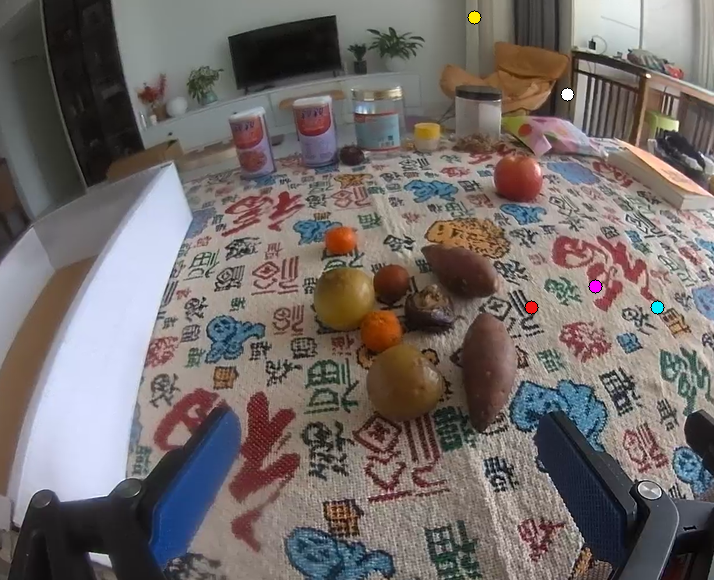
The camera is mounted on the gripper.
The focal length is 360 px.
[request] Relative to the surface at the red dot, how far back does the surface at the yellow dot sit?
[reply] The surface at the yellow dot is 1.82 meters farther back.
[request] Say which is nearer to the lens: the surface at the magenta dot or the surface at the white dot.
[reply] I'd say the surface at the magenta dot.
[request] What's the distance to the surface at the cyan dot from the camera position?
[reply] 0.26 meters.
